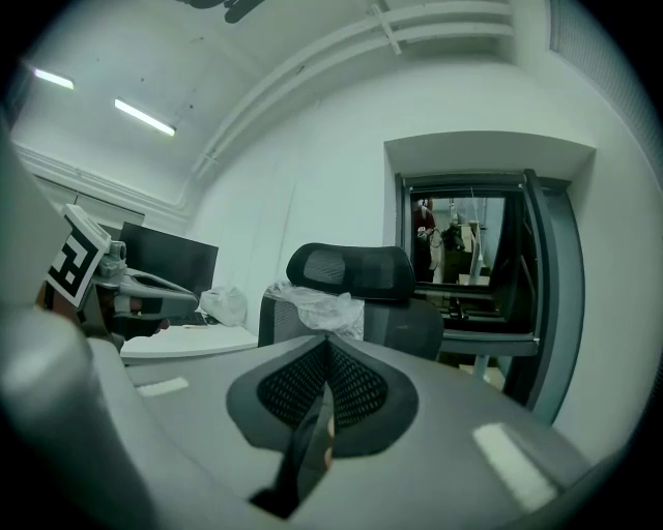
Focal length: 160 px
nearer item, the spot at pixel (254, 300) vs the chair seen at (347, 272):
the chair seen at (347, 272)
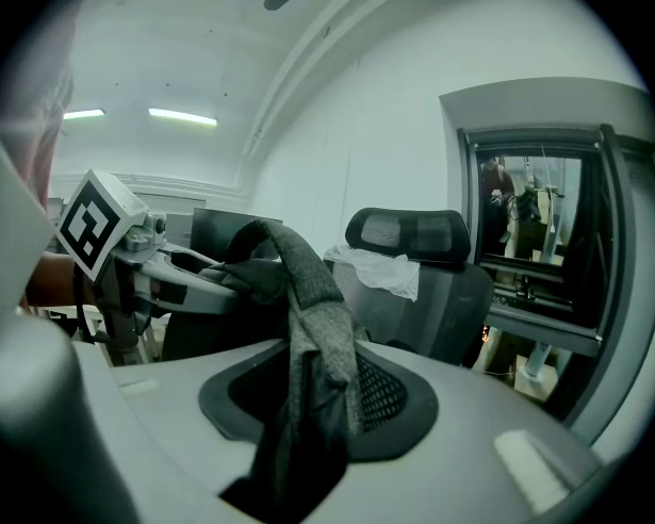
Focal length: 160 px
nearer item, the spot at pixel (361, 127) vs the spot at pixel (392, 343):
the spot at pixel (392, 343)
